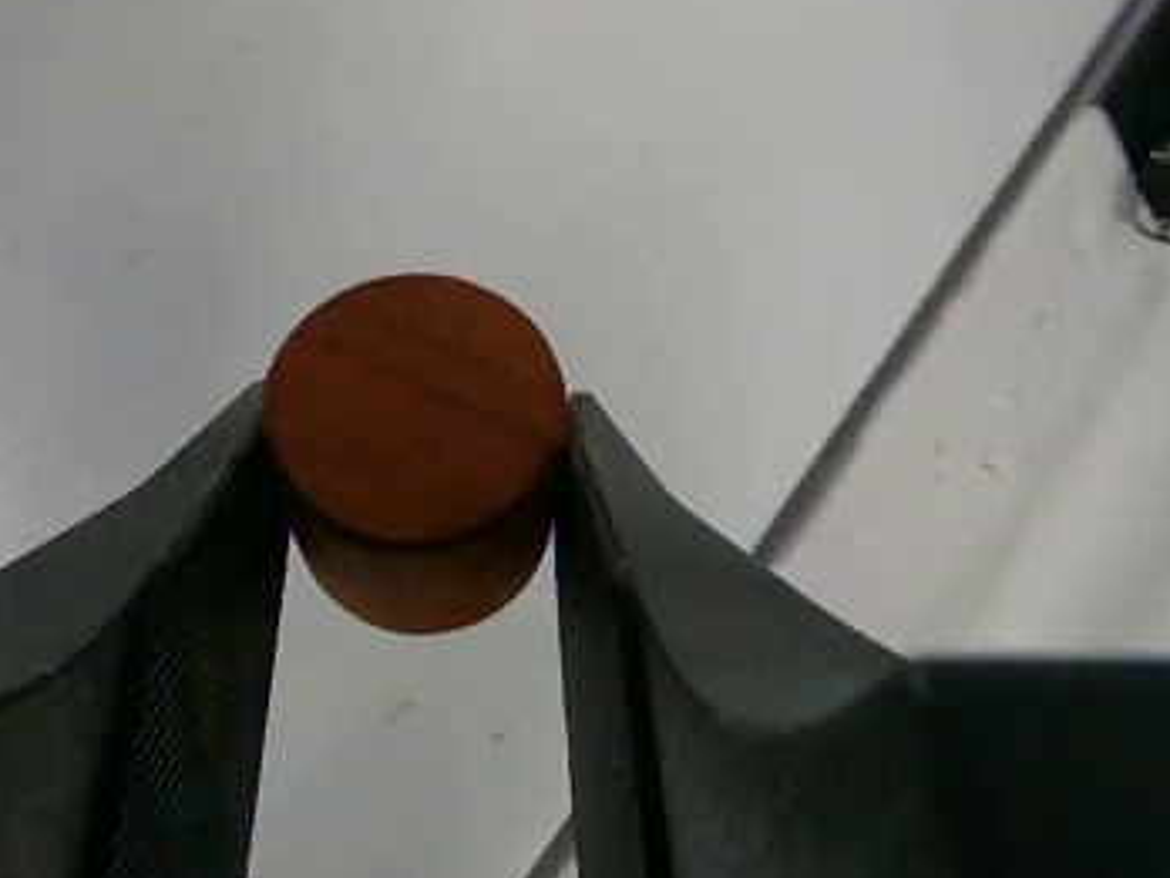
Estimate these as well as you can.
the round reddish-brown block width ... 1.1 in
